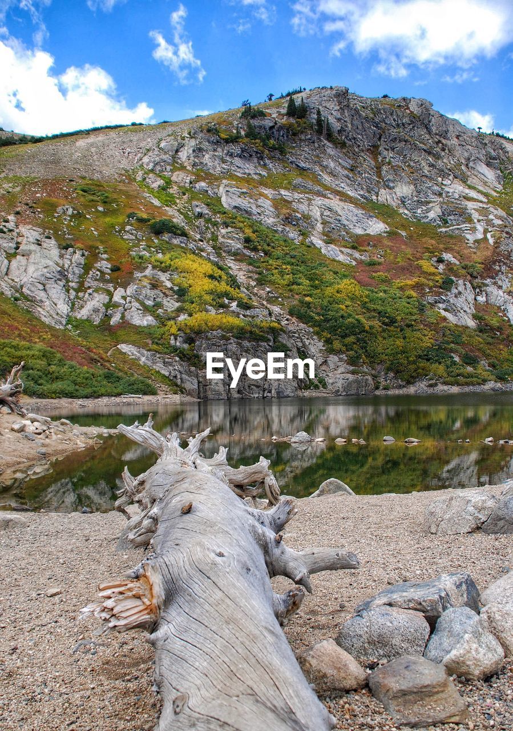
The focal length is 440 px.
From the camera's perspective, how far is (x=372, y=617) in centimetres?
388

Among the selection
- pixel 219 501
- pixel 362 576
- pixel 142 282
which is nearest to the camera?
pixel 219 501

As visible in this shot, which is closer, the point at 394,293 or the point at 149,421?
the point at 149,421

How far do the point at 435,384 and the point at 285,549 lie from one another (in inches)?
2411

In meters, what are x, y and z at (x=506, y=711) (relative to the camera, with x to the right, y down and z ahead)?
(1.72, 2.38, 3.00)

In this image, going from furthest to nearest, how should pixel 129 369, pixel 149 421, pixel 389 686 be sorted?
pixel 129 369
pixel 149 421
pixel 389 686

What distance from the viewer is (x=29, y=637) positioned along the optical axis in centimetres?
486

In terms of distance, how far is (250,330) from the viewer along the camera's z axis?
57.0 metres

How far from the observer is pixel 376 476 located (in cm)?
1617

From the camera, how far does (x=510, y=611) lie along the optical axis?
146 inches

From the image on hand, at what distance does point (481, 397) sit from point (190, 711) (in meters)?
52.7

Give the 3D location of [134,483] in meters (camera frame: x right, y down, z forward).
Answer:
(-2.25, 2.19, 8.09)

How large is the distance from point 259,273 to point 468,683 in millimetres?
72285

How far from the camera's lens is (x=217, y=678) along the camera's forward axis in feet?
8.68

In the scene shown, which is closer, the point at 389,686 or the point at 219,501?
the point at 389,686

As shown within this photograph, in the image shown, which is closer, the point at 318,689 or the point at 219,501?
the point at 318,689

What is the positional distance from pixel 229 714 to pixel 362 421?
3072 centimetres

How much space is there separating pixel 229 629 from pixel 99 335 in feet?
176

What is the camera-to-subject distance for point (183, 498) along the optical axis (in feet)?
16.7

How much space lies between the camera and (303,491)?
1432 cm

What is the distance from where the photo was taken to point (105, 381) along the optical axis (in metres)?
43.8

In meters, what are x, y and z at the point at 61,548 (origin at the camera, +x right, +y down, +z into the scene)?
(-3.82, 3.58, 8.53)

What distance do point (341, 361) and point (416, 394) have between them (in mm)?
11156
